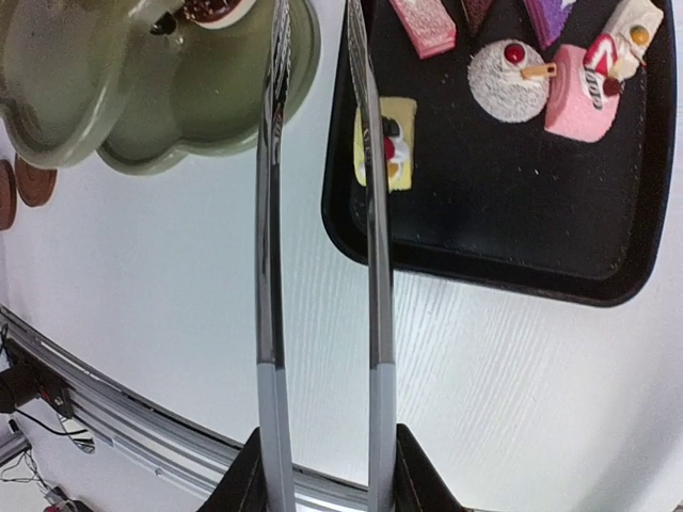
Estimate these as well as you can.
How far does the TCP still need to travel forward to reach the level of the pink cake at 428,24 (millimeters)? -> 174 mm
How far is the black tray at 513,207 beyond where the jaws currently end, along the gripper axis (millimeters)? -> 160 mm
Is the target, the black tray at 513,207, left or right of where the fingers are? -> Right
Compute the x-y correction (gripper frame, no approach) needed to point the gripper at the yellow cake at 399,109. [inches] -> Right: 1.6 in / up: 3.0 in
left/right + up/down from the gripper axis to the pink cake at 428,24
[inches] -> Right: 2.4 in / up: 5.2 in
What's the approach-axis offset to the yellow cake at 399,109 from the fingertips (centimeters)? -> 15.8 cm
